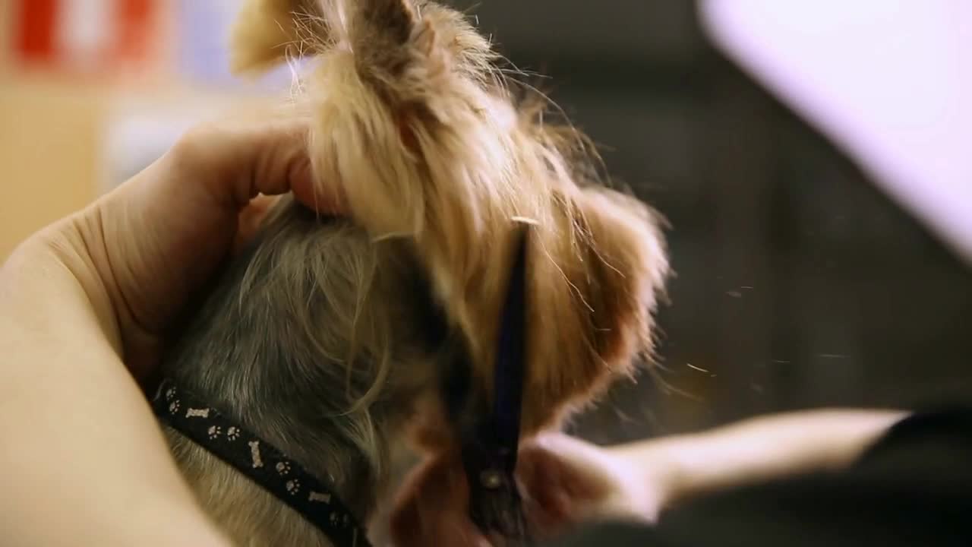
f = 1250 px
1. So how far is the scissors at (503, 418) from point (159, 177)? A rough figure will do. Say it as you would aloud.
five inches
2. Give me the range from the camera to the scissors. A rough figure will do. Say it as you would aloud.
sixteen inches
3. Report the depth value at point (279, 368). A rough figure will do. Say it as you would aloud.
sixteen inches
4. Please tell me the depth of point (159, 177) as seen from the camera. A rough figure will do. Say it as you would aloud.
sixteen inches
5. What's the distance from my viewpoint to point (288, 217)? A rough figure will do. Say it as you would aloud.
seventeen inches
